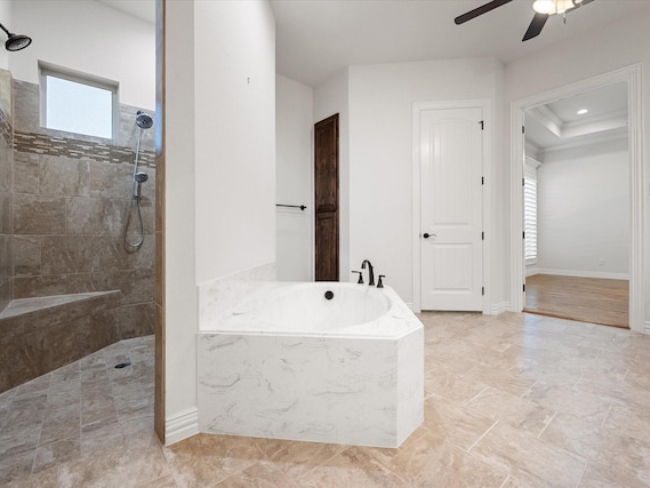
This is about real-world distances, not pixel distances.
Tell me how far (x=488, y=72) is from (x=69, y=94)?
13.1 feet

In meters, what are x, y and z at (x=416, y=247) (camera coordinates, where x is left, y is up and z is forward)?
(-1.01, -0.04, 3.30)

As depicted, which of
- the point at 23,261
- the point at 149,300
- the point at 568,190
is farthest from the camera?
the point at 568,190

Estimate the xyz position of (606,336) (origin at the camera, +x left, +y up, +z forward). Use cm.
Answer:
(-233, -77, 251)

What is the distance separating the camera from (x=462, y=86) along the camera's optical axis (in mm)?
3238

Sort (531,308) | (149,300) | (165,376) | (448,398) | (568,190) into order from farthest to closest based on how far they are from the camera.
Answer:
1. (568,190)
2. (531,308)
3. (149,300)
4. (448,398)
5. (165,376)

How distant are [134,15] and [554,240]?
25.0ft

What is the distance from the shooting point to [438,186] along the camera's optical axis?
328cm

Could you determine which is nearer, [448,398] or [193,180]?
[193,180]

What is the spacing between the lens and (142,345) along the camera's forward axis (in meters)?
2.29

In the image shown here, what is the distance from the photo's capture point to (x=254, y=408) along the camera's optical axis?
1.24m

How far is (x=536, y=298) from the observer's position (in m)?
4.01

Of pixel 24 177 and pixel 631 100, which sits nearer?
pixel 24 177

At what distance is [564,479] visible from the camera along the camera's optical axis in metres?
1.06

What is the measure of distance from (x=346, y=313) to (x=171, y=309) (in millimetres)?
1307

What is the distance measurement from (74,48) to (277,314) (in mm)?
2646

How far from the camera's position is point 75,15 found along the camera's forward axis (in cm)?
226

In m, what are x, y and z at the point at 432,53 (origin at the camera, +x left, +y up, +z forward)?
(-1.12, 2.00, 3.12)

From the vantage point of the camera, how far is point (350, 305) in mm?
2202

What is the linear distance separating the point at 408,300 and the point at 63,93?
3.69 meters

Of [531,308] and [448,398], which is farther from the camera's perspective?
[531,308]

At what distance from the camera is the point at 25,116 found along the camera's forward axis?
6.70ft

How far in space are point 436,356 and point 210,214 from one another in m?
1.79
